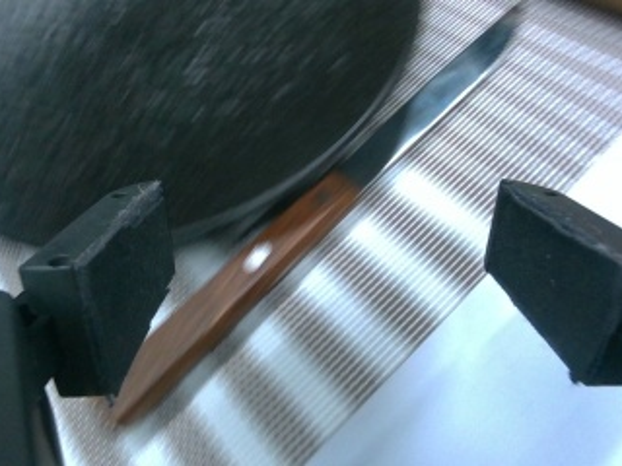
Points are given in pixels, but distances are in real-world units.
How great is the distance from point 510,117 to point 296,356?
0.108m

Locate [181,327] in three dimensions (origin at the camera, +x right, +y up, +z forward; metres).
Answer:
(-0.040, -0.029, 0.131)

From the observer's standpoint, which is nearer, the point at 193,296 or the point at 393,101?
the point at 193,296

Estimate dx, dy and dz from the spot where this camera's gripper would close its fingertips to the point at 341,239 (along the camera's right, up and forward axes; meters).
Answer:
(0.005, -0.007, 0.029)

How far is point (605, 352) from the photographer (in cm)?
7.2

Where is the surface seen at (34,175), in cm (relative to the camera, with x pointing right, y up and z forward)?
(-10.4, 2.2, 15.7)

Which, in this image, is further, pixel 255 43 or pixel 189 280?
pixel 255 43

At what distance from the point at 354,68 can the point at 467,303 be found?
0.087m

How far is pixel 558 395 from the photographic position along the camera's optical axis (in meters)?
0.106

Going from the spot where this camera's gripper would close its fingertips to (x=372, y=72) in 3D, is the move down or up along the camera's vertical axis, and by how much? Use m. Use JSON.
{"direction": "up", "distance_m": 0.049}

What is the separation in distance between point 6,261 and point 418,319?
0.510 ft

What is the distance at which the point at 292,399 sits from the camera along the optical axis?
119 mm

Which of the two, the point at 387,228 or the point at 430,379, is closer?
the point at 430,379

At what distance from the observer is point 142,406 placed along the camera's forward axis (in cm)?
12.6

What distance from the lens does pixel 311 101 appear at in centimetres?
14.6

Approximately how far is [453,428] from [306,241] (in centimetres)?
6.7

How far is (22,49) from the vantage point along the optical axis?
0.196 m

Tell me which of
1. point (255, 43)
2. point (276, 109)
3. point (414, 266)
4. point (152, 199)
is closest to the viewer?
point (152, 199)

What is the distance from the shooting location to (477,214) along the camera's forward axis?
0.433 feet

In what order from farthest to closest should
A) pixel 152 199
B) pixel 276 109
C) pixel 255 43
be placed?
pixel 255 43
pixel 276 109
pixel 152 199

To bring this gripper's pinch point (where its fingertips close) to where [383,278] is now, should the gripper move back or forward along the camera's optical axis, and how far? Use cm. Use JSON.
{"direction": "forward", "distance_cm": 2.1}

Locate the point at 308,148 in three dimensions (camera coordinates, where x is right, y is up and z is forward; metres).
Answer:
(-0.001, 0.026, 0.131)

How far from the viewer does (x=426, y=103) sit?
15.5 cm

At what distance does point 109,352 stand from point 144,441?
63 millimetres

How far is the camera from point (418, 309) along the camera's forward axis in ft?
0.402

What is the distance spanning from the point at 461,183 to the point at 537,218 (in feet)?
0.179

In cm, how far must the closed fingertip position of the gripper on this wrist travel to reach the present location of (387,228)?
3.5
